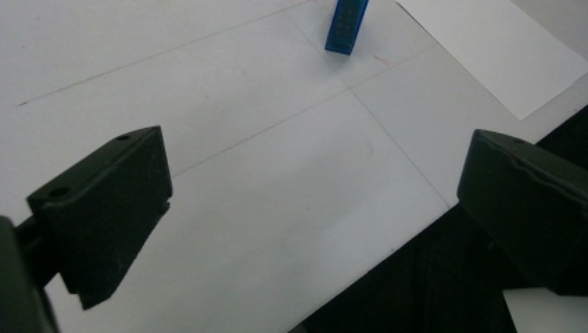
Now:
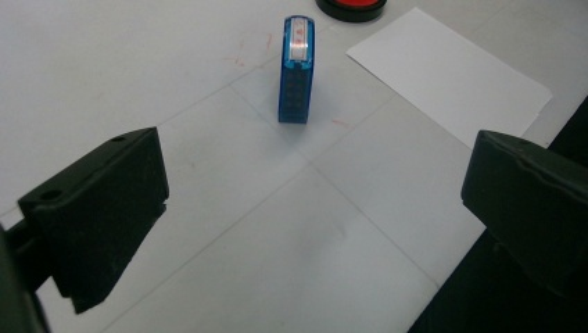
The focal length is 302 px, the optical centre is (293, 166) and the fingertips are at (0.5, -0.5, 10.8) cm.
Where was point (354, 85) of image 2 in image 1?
[399, 30]
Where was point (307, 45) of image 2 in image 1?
out of view
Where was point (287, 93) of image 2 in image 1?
[338, 24]
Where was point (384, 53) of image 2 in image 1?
[433, 6]
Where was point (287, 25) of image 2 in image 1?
out of view
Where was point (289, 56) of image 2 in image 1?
out of view
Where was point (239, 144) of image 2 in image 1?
[286, 62]
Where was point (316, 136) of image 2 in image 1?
[358, 67]
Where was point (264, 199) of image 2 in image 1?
[304, 109]
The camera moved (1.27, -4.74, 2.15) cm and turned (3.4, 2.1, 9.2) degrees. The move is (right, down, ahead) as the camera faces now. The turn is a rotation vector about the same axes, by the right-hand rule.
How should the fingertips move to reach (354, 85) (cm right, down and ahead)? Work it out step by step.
In image 1: (399, 30)
Lens distortion: small
Corrected for the turn = (399, 30) rotated by (-3.4, -2.1, -9.2) degrees = (363, 39)
Disparity in y = 39 − 85 = -46 px
Pixels from centre = 39 − 166 = -127 px
Depth = (focal length × move down − pixels from centre × move ahead) / disparity = (302 × (-4.74) − (-127) × 2.15) / (-46) = (-1431.48 − (-273.05)) / (-46) = -1158.43 / (-46) = 25.2 cm
Right of the camera = (x − centre x) × depth / focal length = (354 − 293) × 25.2 / 302 = 5.1 cm
Down from the camera = (y − centre y) × depth / focal length = (85 − 166) × 25.2 / 302 = -6.8 cm
From the fingertips = (right, down, depth) − fingertips = (5.1, -6.8, 25.2) − (0.5, -0.5, 10.8) = (4.6, -6.3, 14.4) cm
Between the fingers? no
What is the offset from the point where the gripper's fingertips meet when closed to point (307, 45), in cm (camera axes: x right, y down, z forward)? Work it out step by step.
In image 1: out of view, so can't triangulate
Estimated depth ≈ 18.3 cm
Right of the camera = (x − centre x) × depth / focal length = (307 − 293) × 18.3 / 302 = 0.8 cm
Down from the camera = (y − centre y) × depth / focal length = (45 − 166) × 18.3 / 302 = -7.3 cm
From the fingertips = (right, down, depth) − fingertips = (0.8, -7.3, 18.3) − (0.5, -0.5, 10.8) = (0.3, -6.8, 7.5) cm
Between the fingers? no
